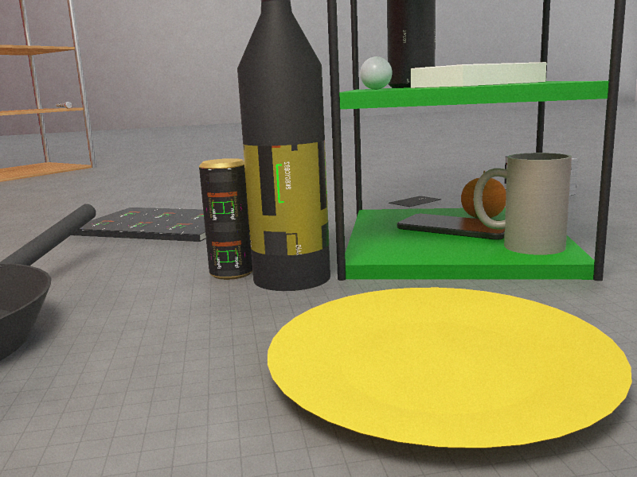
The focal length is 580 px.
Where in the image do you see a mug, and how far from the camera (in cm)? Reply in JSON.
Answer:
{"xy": [532, 202], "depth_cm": 64.3}

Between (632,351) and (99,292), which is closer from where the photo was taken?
(632,351)

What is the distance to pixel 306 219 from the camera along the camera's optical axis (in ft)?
2.00

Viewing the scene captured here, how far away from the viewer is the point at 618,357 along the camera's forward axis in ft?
1.35

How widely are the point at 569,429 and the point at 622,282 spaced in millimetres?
331

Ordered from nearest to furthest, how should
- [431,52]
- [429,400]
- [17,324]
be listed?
[429,400] → [17,324] → [431,52]

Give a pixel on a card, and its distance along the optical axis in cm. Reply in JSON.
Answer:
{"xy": [414, 201], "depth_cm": 105.8}

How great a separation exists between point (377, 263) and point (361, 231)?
0.15 meters

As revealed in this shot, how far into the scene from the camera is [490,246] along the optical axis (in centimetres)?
69.5

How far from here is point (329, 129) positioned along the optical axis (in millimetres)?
2872

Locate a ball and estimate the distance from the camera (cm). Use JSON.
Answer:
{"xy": [376, 73], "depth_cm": 71.1}

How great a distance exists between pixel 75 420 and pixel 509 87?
0.48 meters

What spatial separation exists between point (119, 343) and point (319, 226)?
9.18 inches

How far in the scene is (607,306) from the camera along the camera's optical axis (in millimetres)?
545

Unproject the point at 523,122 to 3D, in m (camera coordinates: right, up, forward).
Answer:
(0.971, 0.549, 2.764)

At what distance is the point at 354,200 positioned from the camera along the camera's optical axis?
1095 millimetres

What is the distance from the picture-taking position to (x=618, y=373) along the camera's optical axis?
1.283 feet

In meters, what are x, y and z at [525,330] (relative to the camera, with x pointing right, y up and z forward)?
(0.171, -0.076, 0.482)

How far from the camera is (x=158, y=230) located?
88.3 centimetres

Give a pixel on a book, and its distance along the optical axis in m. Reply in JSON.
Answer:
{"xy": [149, 224], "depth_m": 0.923}

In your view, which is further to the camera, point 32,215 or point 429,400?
point 32,215
